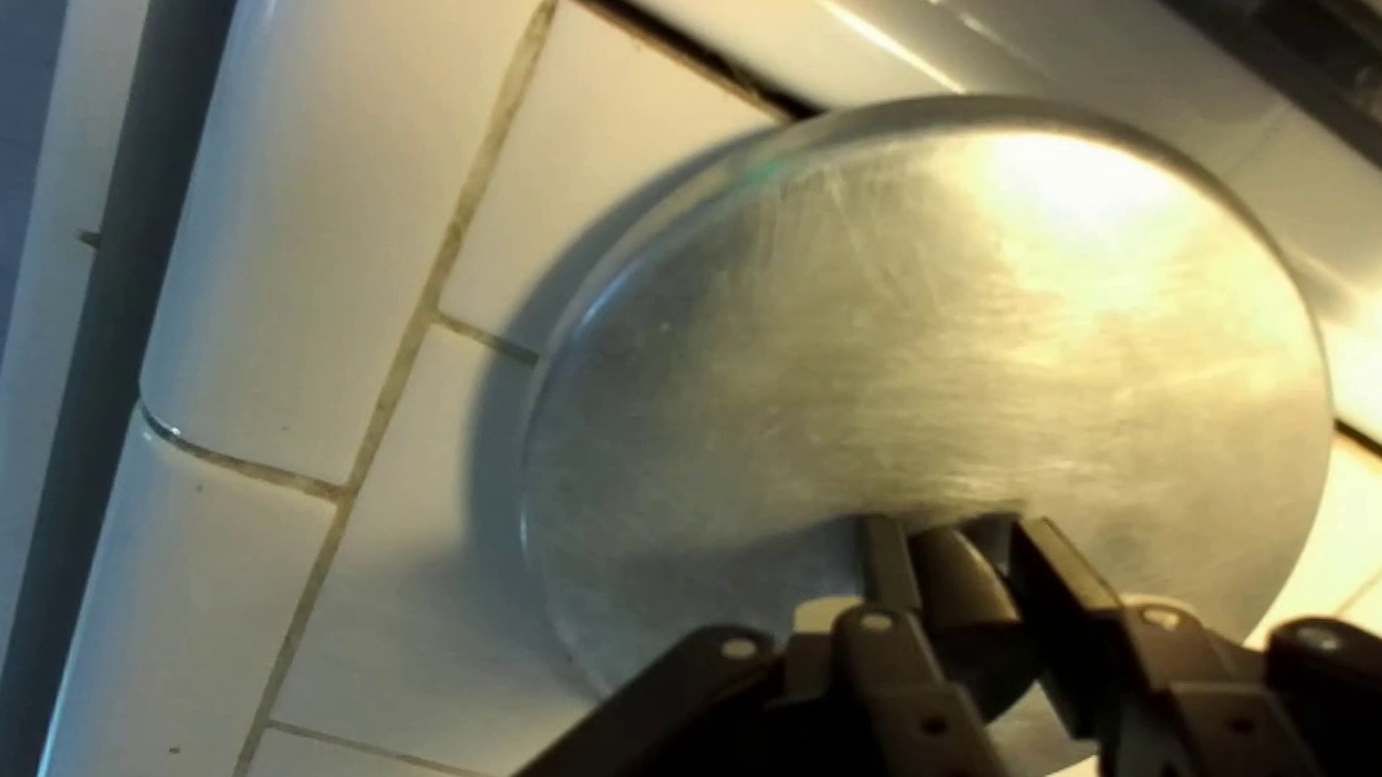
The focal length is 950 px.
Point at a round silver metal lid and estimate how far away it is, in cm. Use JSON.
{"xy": [946, 316], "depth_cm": 14.9}
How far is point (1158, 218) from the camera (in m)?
0.146
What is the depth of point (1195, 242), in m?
0.148
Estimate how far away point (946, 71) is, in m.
0.157
